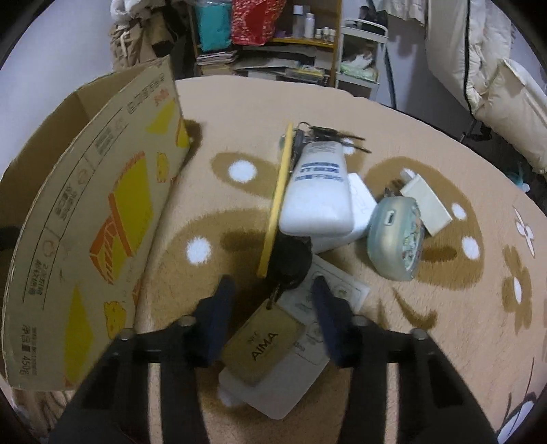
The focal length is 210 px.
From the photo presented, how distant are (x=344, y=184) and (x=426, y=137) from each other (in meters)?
0.269

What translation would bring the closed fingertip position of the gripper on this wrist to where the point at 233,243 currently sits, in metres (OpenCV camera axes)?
(-0.030, -0.024, 0.026)

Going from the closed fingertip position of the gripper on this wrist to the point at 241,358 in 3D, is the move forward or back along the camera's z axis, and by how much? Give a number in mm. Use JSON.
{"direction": "back", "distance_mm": 25}

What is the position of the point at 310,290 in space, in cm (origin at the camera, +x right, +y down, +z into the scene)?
(2.4, 3.9, 12.4)

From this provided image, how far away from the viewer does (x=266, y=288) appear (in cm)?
13.9

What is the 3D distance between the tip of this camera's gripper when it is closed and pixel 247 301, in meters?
0.023

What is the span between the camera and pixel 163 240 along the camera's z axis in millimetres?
156

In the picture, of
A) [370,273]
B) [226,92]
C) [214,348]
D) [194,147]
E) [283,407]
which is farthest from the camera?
[226,92]

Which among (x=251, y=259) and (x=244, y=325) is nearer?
(x=244, y=325)

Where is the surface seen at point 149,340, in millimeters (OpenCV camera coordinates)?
(-47, 43, 62)

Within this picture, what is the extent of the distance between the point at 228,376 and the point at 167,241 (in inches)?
4.38

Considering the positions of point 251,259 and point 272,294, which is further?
point 251,259

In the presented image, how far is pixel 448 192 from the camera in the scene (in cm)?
17.9

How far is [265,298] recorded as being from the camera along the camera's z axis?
135 millimetres

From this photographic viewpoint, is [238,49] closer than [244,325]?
No

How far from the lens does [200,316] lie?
78 millimetres

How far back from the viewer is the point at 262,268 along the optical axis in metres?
0.118

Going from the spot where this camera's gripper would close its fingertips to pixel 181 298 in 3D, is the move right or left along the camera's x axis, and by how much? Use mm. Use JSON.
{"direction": "left", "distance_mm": 66}

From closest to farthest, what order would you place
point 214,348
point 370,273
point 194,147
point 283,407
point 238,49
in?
point 214,348 → point 283,407 → point 370,273 → point 194,147 → point 238,49

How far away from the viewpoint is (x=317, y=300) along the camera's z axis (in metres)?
0.100

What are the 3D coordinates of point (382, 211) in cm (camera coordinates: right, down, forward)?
(7.4, -1.1, 12.8)

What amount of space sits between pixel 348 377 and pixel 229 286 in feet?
0.328

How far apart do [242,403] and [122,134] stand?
0.612 feet

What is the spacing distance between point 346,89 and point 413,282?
1080 millimetres

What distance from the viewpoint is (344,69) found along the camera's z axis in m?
0.678

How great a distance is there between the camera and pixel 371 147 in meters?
0.215

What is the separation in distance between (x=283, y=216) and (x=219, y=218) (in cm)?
7.2
